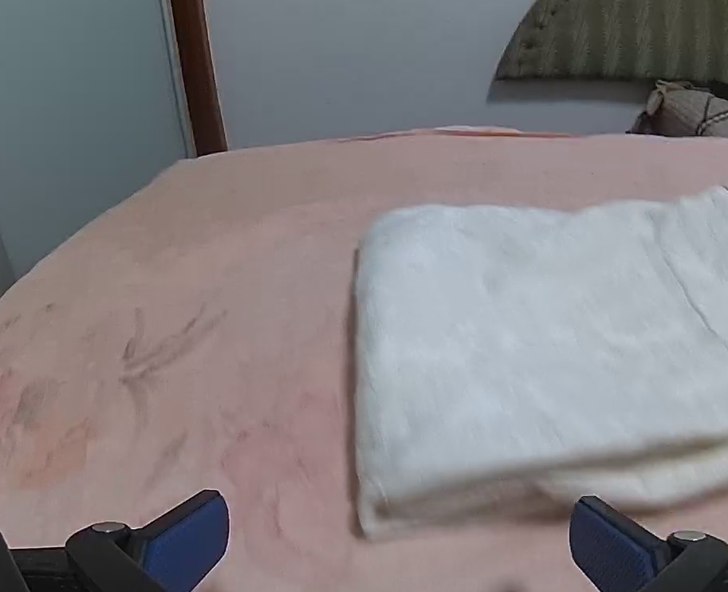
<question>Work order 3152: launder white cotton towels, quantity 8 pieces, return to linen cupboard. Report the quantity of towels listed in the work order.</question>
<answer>The work order lists 8 pieces.</answer>
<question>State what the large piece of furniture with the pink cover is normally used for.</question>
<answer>Sleeping or resting</answer>
<question>Which is the far one, the point @ (575, 336) or the pink bed @ (176, 320)?</question>
<answer>the pink bed</answer>
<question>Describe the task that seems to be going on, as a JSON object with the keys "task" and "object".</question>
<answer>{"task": "folding or handling cloth", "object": "white cloth"}</answer>
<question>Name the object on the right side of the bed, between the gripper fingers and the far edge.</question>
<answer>A folded white cloth</answer>
